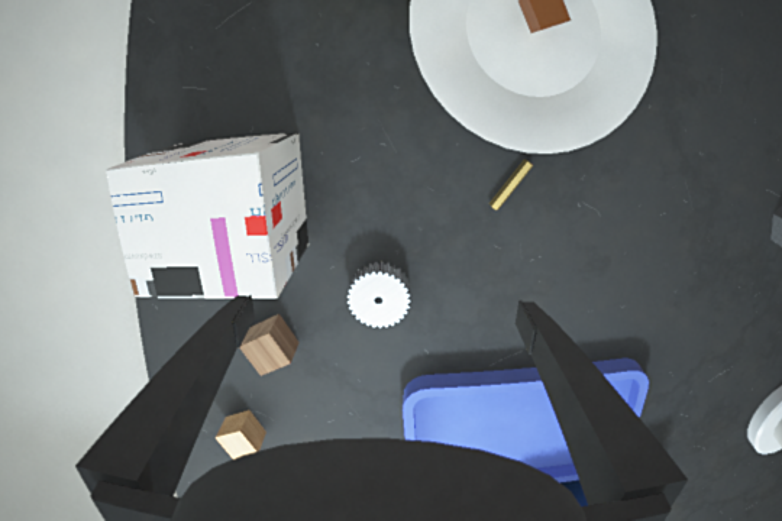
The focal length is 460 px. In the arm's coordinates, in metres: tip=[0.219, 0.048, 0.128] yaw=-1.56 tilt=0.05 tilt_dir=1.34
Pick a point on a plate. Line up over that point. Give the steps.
Plate: pixel (535, 70)
Going straight down, the gripper lands at: (397, 211)
Error right in the picture ≈ 0.081 m
Error up in the picture ≈ 0.096 m
Picture right, in the arm's axes = (cos(yaw), sin(yaw)) = (cos(-1.56), sin(-1.56)) = (0.011, -1.000)
Picture up, in the arm's axes = (-sin(yaw), cos(yaw)) = (1.000, 0.011)
Move = error right × picture right + error up × picture up = 0.081 × (0.011, -1.000) + 0.096 × (1.000, 0.011) = (0.097, -0.080) m
Goal = tip + move = (0.219, 0.048) + (0.097, -0.080) = (0.316, -0.032) m
Distance to move = √(0.097² + (-0.080)²) = 0.126 m
Already lined up (within 0.02 m)? 0.126 ≥ 0.02, so no
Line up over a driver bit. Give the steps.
Driver bit: pixel (510, 184)
Going straight down, the gripper lands at: (397, 211)
Error right in the picture ≈ 0.070 m
Error up in the picture ≈ 0.023 m
Picture right, in the arm's axes = (cos(yaw), sin(yaw)) = (cos(-1.56), sin(-1.56)) = (0.011, -1.000)
Picture up, in the arm's axes = (-sin(yaw), cos(yaw)) = (1.000, 0.011)
Move = error right × picture right + error up × picture up = 0.070 × (0.011, -1.000) + 0.023 × (1.000, 0.011) = (0.024, -0.070) m
Goal = tip + move = (0.219, 0.048) + (0.024, -0.070) = (0.243, -0.022) m
Distance to move = √(0.024² + (-0.070)²) = 0.074 m
Already lined up (within 0.02 m)? 0.074 ≥ 0.02, so no
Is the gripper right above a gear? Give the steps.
Gear: pixel (380, 294)
Going straight down, the gripper lands at: (397, 211)
Error right in the picture ≈ -0.010 m
Error up in the picture ≈ -0.051 m
Picture right, in the arm's axes = (cos(yaw), sin(yaw)) = (cos(-1.56), sin(-1.56)) = (0.011, -1.000)
Picture up, in the arm's axes = (-sin(yaw), cos(yaw)) = (1.000, 0.011)
Move = error right × picture right + error up × picture up = -0.010 × (0.011, -1.000) + (-0.051) × (1.000, 0.011) = (-0.051, 0.009) m
Goal = tip + move = (0.219, 0.048) + (-0.051, 0.009) = (0.168, 0.057) m
Distance to move = √((-0.051)² + 0.009²) = 0.052 m
Lined up (within 0.02 m)? 0.052 ≥ 0.02, so no
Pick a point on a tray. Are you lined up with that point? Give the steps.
Tray: pixel (506, 414)
Going straight down, the gripper lands at: (397, 211)
Error right in the picture ≈ 0.094 m
Error up in the picture ≈ -0.165 m
Picture right, in the arm's axes = (cos(yaw), sin(yaw)) = (cos(-1.56), sin(-1.56)) = (0.011, -1.000)
Picture up, in the arm's axes = (-sin(yaw), cos(yaw)) = (1.000, 0.011)
Move = error right × picture right + error up × picture up = 0.094 × (0.011, -1.000) + (-0.165) × (1.000, 0.011) = (-0.164, -0.096) m
Goal = tip + move = (0.219, 0.048) + (-0.164, -0.096) = (0.055, -0.048) m
Distance to move = √((-0.164)² + (-0.096)²) = 0.190 m
Lined up (within 0.02 m)? 0.190 ≥ 0.02, so no
